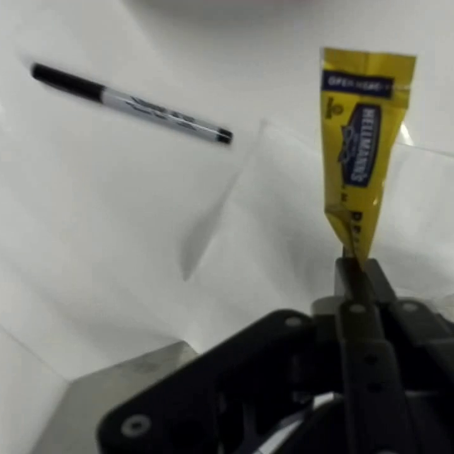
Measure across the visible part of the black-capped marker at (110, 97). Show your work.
Physical size ≈ 14.6 cm
Edge pixels: (30, 69), (232, 140)
Apparent size = sqrt((232 - 30)^2 + (140 - 69)^2) = 214 px
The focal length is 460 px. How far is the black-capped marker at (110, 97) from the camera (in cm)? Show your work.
Distance from the camera = focal length * physical size / apparent size = 460 * 14.6 / 214 = 31.4 cm
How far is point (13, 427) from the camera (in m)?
0.459
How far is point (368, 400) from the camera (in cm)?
8.5
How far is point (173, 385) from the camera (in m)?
0.096
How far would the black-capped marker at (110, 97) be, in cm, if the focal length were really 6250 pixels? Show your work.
Distance from the camera = focal length * physical size / apparent size = 6250 * 14.6 / 214 = 426.4 cm
